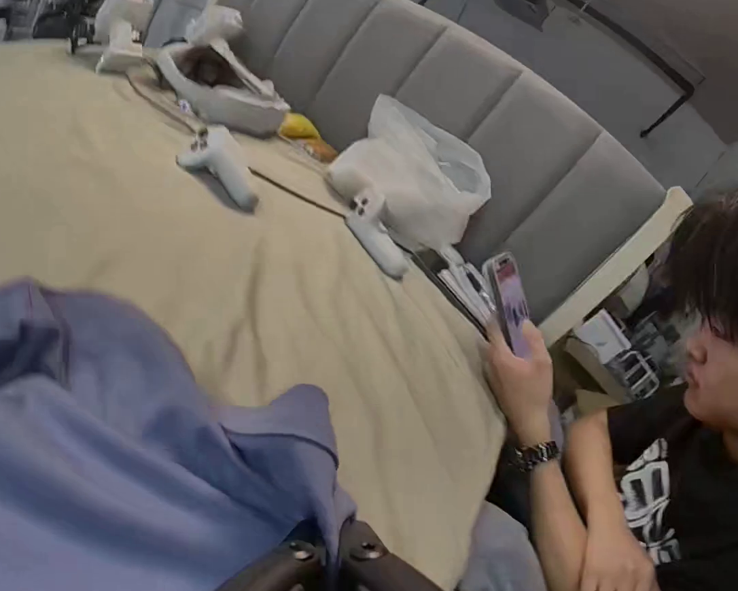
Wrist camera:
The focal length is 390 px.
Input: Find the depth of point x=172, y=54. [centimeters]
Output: 55.2 centimeters from the camera.
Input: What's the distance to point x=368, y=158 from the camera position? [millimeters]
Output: Around 590 millimeters.
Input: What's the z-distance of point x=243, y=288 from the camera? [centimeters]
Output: 29.2 centimeters.
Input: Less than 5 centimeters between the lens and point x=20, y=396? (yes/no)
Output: No
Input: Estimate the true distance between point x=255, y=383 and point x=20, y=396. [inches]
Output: That's roughly 5.5 inches.
